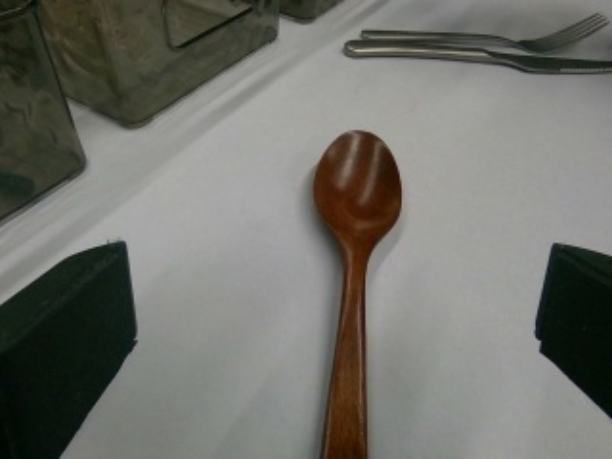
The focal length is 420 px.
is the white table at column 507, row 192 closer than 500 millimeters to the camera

yep

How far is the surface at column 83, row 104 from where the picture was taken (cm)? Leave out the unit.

23.6

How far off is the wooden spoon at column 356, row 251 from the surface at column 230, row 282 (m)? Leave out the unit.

0.053

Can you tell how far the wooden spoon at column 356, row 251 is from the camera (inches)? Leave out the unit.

6.7

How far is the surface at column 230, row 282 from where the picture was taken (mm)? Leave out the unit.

170

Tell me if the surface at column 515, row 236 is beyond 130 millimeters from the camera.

yep

